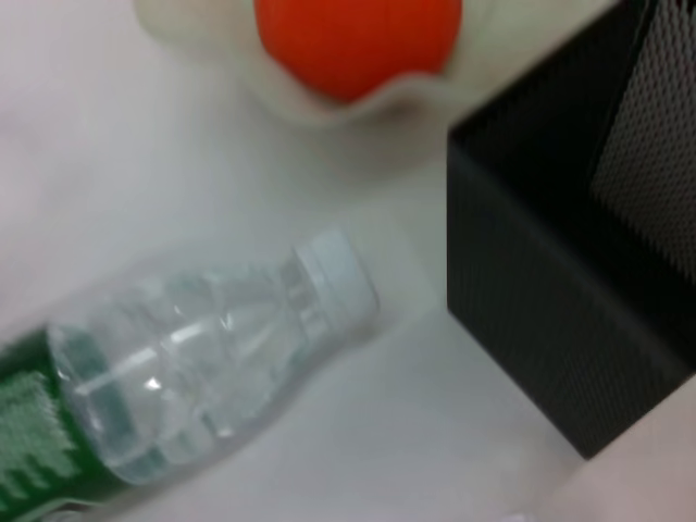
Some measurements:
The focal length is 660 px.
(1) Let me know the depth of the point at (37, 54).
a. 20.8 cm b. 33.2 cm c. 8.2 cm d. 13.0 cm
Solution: b
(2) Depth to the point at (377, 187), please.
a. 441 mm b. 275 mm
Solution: b
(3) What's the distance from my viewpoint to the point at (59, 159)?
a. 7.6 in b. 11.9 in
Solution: b
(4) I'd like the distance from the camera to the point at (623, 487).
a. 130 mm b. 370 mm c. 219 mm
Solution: c
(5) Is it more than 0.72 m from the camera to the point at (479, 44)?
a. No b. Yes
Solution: a
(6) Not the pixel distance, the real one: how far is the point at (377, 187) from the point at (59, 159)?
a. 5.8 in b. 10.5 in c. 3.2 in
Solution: a
